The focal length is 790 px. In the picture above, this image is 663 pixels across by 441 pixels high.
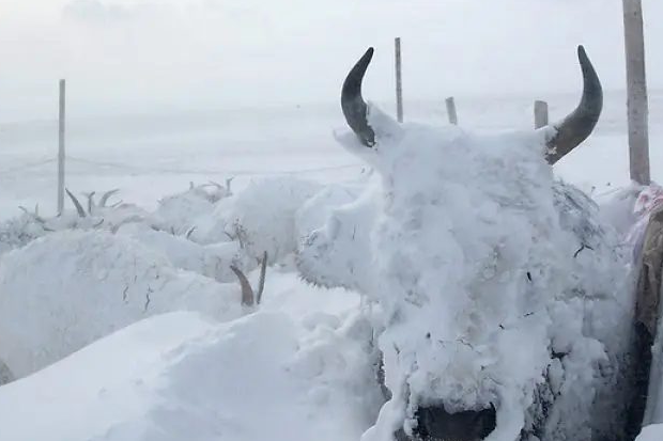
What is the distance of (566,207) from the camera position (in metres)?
4.13

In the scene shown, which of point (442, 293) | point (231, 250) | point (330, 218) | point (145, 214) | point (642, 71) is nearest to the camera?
point (442, 293)

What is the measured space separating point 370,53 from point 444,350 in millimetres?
1413

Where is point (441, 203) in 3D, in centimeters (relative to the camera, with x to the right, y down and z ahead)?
(46, -7, 333)

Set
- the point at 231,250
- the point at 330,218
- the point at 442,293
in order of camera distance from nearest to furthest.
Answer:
the point at 442,293, the point at 330,218, the point at 231,250

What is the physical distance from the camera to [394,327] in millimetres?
3301

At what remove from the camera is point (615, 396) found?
14.3ft

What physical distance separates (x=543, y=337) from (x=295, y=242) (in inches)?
402

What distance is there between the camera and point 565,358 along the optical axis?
12.7 feet

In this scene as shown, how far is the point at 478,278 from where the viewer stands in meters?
3.20

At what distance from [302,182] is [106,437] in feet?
37.5

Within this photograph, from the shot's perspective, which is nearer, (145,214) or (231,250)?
(231,250)

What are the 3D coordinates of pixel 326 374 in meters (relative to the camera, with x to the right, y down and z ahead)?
(-0.03, 0.86, 4.35)

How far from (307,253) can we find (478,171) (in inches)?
43.6

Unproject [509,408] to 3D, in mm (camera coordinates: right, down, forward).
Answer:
(693, 732, 3004)

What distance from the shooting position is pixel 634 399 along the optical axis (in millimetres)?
4486

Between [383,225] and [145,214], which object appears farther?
[145,214]

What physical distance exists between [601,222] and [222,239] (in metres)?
9.20

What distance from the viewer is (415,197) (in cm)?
338

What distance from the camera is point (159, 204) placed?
17142 mm

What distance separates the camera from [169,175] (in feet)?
96.3

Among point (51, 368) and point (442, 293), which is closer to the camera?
point (442, 293)

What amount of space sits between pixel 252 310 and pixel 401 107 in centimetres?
912
